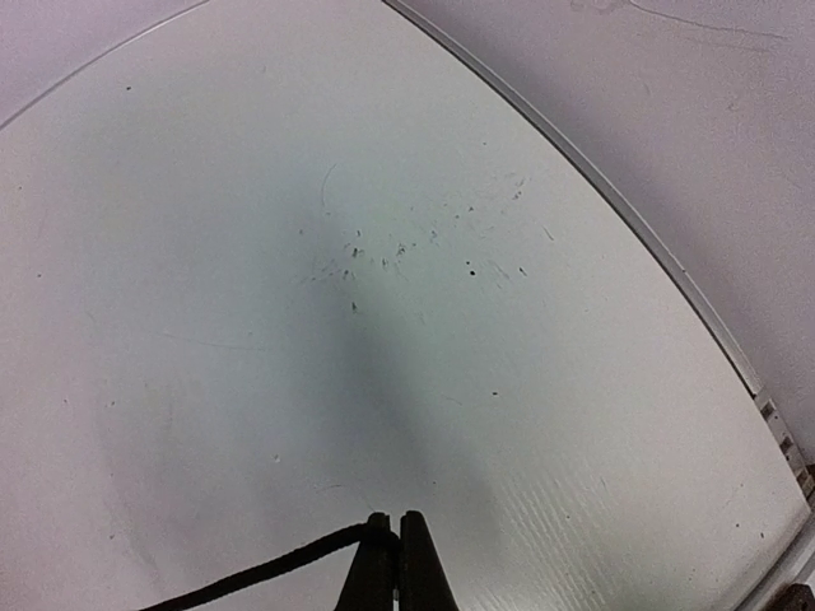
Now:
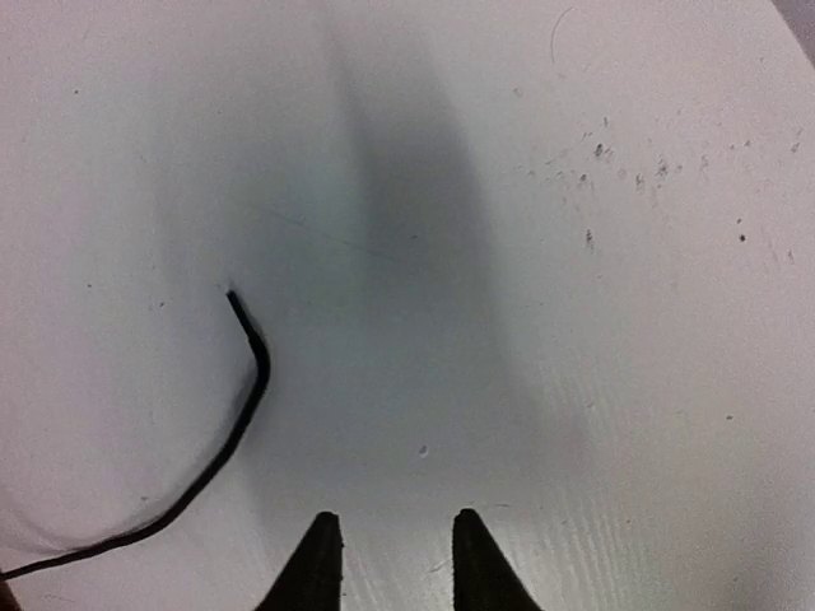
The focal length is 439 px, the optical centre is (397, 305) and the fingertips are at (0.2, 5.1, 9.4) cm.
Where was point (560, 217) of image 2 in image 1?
[334, 300]
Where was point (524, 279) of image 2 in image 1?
[315, 343]
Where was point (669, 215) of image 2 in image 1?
[409, 276]
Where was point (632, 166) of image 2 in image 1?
[378, 255]
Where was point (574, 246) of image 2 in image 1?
[345, 315]
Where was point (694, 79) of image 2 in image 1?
[423, 182]
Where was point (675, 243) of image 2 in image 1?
[416, 293]
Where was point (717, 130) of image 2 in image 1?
[443, 209]
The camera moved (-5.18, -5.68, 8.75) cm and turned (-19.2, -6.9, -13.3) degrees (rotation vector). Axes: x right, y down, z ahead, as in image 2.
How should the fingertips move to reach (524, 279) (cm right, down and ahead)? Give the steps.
Same point in image 1: (315, 343)
Lens distortion: small
With the camera's turn undone = (315, 343) rotated by (19.2, 6.9, 13.3) degrees = (378, 181)
Shift in x = 378 - 524 = -146 px
Pixels from centre = 378 - 397 = -19 px
Depth = (focal length * move right - pixels from centre * move ahead) / shift = (439 * (-5.18) - (-19) * 8.75) / (-146) = (-2274.02 - (-166.25)) / (-146) = -2107.77 / (-146) = 14.4 cm
Right of the camera = (x - centre x) * depth / focal length = (524 - 397) * 14.4 / 439 = 4.2 cm
Down from the camera = (y - centre y) * depth / focal length = (279 - 305) * 14.4 / 439 = -0.9 cm
From the fingertips = (right, down, depth) - fingertips = (4.2, -0.9, 14.4) - (0.2, 5.1, 9.4) = (4.0, -6.0, 5.0) cm
Would the fingertips close on that exact spot? no
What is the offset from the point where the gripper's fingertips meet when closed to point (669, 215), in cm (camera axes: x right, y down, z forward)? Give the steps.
Same point in image 1: (409, 276)
Lens distortion: too large to triangulate
Depth ≈ 13.8 cm
Right of the camera ≈ 10.0 cm
Down from the camera ≈ -3.3 cm
From the fingertips = (right, down, depth) - fingertips = (10.0, -3.3, 13.8) - (0.2, 5.1, 9.4) = (9.8, -8.4, 4.4) cm
Would the fingertips close on that exact spot? no
